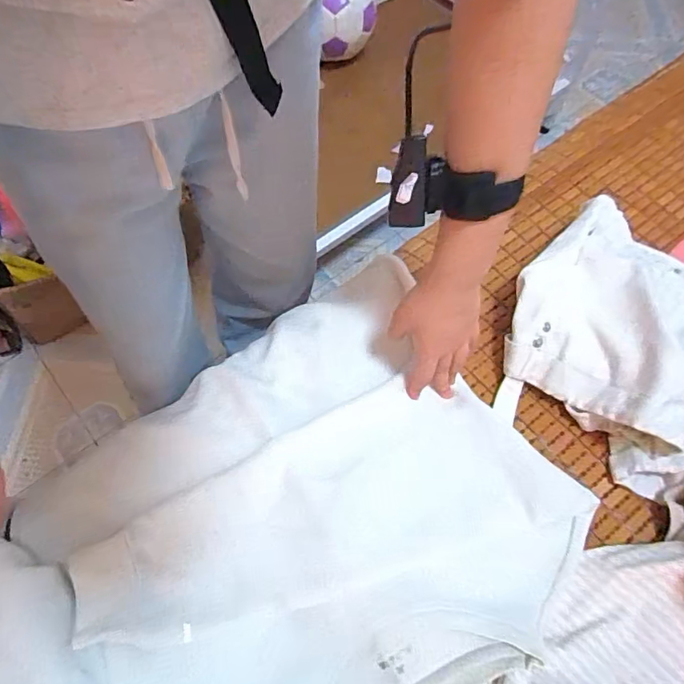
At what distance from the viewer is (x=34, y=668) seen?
36.2 centimetres

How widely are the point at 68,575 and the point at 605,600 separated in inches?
19.20

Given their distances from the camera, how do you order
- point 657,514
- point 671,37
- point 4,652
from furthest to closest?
point 671,37, point 657,514, point 4,652

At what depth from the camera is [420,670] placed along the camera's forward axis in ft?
1.303

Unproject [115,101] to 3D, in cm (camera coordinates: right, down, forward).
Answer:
(-17.1, -17.9, 35.7)

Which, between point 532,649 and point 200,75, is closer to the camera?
point 200,75

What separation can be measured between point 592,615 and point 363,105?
158.1cm

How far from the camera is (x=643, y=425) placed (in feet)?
1.596

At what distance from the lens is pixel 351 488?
18.68 inches

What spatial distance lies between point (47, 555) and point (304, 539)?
0.239 meters

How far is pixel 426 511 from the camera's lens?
1.550 ft

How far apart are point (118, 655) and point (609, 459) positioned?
51.7 centimetres

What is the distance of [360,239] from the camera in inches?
50.67

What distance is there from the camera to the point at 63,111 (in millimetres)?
355

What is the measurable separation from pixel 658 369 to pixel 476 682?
33.8 centimetres

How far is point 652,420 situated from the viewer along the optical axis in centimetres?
48.8

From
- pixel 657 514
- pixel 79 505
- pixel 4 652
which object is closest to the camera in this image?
pixel 4 652

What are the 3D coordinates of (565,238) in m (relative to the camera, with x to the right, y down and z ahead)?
(0.248, -0.115, 0.594)

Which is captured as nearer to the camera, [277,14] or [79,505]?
[277,14]

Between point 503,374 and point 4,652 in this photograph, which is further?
point 503,374

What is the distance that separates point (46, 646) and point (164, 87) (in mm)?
464

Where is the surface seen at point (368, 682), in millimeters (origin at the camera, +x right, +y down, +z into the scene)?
(20, 289, 396)

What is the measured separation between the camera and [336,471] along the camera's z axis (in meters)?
0.482
